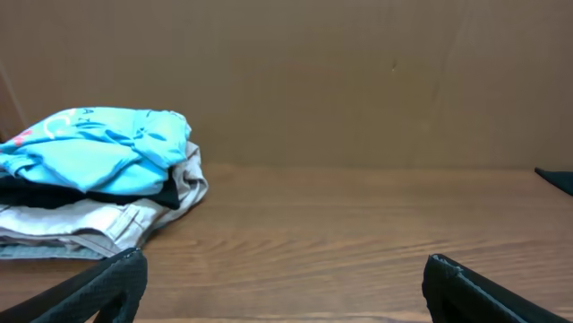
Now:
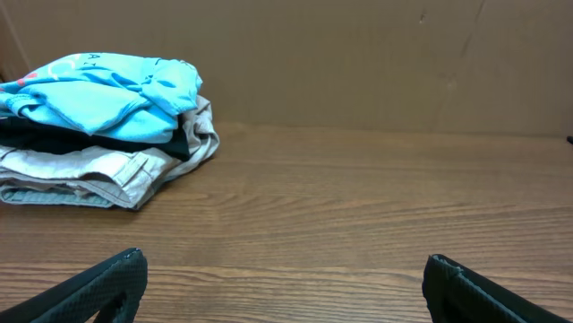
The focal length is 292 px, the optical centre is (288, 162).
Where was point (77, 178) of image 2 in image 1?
[69, 233]
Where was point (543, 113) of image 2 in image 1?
[511, 147]
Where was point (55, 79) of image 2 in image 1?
[52, 138]
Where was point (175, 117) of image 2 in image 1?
[165, 170]
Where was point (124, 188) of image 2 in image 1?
[115, 242]
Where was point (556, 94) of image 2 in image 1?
[521, 130]
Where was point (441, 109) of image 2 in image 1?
[418, 145]
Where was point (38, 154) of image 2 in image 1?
[31, 210]
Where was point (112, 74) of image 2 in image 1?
[106, 131]
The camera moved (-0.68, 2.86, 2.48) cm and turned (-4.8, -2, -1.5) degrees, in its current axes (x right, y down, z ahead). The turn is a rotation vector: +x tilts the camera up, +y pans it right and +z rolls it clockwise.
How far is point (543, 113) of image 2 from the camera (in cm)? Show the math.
In image 1: (511, 147)
Lens distortion: small
Corrected for the turn = (511, 147) rotated by (4.8, 2, 1.5) degrees = (530, 128)
Shift in y = 128 - 113 = 15 px
Pixels from centre = 128 - 162 = -34 px
Depth = (focal length * move down - pixels from centre * move ahead) / shift = (292 * 2.86 - (-34) * 2.48) / 15 = (835.12 - (-84.32)) / 15 = 919.44 / 15 = 61.3 cm
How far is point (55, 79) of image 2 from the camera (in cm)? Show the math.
In image 1: (52, 138)
Lens distortion: small
Corrected for the turn = (52, 138) rotated by (4.8, 2, 1.5) degrees = (67, 108)
Shift in y = 108 - 79 = 29 px
Pixels from centre = 108 - 162 = -54 px
Depth = (focal length * move down - pixels from centre * move ahead) / shift = (292 * 2.86 - (-54) * 2.48) / 29 = (835.12 - (-133.92)) / 29 = 969.04 / 29 = 33.4 cm
